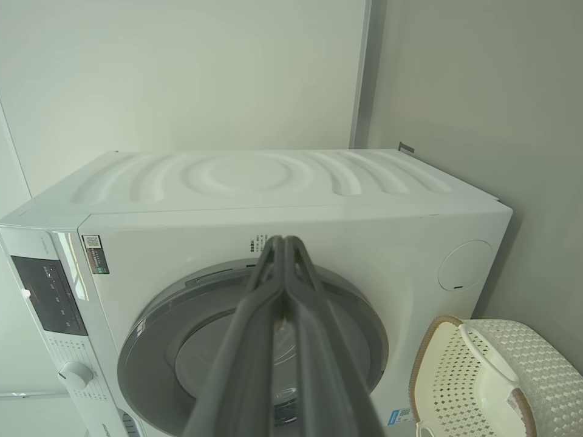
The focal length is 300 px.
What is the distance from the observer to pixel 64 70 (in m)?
0.851

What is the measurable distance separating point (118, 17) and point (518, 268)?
3.611ft

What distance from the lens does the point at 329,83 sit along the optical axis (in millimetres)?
1042

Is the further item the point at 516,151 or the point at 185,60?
the point at 185,60

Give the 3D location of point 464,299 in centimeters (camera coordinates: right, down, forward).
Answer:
(29.2, 13.8, 51.8)

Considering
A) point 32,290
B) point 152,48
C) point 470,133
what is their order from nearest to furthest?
1. point 32,290
2. point 470,133
3. point 152,48

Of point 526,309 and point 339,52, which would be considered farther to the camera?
point 339,52

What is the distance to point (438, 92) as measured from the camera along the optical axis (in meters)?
0.656

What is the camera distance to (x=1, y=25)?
0.778 m

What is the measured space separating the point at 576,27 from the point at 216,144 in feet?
2.865

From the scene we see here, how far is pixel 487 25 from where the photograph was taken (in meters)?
0.532

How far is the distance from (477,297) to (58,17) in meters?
1.203

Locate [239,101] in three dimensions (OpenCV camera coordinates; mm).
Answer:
(-170, -375, 1003)

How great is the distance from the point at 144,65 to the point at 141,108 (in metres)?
0.123

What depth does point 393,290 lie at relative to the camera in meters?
0.481

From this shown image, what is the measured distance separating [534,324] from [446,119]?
40.0 cm

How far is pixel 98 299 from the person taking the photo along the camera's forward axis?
386mm

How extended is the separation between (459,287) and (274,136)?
2.481 feet

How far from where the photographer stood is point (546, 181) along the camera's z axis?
41.9cm

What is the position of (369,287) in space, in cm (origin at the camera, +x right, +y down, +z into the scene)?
(11.9, 10.7, 46.6)

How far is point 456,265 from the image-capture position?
1.591 ft

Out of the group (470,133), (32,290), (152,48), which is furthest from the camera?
(152,48)

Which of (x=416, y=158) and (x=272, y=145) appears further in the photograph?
(x=272, y=145)
